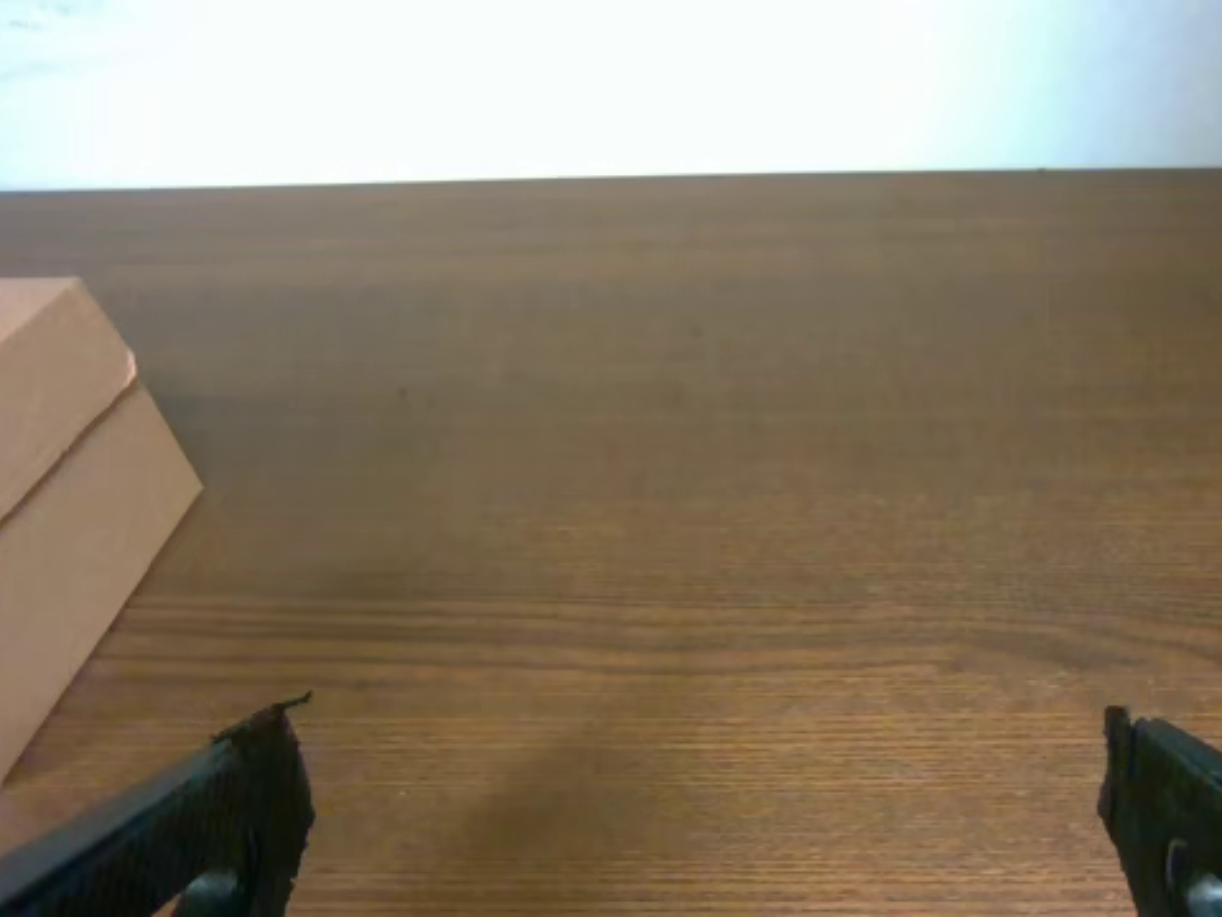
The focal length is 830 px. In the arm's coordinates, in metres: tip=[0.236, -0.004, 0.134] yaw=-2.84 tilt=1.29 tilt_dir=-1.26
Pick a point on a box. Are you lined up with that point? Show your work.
Box: pixel (49, 475)
Spot straight below the gripper: below the image
Error right in the image: about -0.218 m
Error up in the image: about 0.144 m
Image right, in the arm's axes = (cos(yaw), sin(yaw)) = (cos(-2.84), sin(-2.84)) = (-0.955, -0.297)
Image up, in the arm's axes = (-sin(yaw), cos(yaw)) = (0.297, -0.955)
Move = error right * image right + error up * image up = -0.218 * (-0.955, -0.297) + 0.144 * (0.297, -0.955) = (0.251, -0.073) m
New position = tip + move = (0.236, -0.004) + (0.251, -0.073) = (0.487, -0.077) m
Distance to move = sqrt(0.251^2 + (-0.073)^2) = 0.261 m
Lined up (within 0.02 m)? 0.261 >= 0.02, so no
